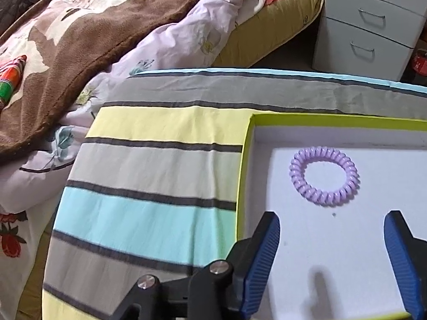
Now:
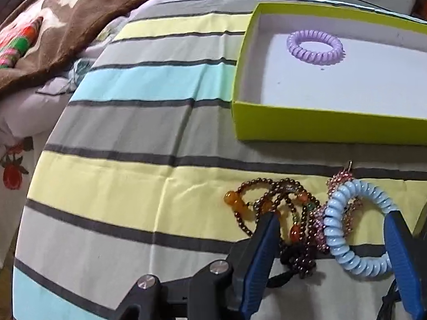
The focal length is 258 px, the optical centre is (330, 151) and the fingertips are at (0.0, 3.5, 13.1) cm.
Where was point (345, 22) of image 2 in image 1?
[358, 131]
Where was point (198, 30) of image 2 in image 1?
[181, 138]
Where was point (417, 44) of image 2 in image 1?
out of view
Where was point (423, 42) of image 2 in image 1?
out of view
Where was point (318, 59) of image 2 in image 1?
[329, 201]
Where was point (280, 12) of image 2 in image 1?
[278, 124]
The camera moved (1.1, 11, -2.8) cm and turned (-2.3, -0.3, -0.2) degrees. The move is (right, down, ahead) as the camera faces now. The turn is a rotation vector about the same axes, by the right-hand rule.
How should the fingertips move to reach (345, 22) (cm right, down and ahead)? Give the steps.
Same point in image 1: (358, 131)
Lens distortion: too large to triangulate
Depth by eye ≈ 24.9 cm
Right of the camera ≈ 1.5 cm
Down from the camera ≈ -13.6 cm
From the fingertips = (right, down, depth) − fingertips = (1.5, -13.6, 24.9) − (0.0, 3.5, 13.1) = (1.5, -17.1, 11.8) cm
Between the fingers? no
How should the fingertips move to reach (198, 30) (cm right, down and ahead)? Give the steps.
Same point in image 1: (181, 138)
Lens distortion: too large to triangulate
Depth by eye ≈ 23.1 cm
Right of the camera ≈ -14.3 cm
Down from the camera ≈ -13.1 cm
From the fingertips = (right, down, depth) − fingertips = (-14.3, -13.1, 23.1) − (0.0, 3.5, 13.1) = (-14.3, -16.6, 10.0) cm
Between the fingers? no
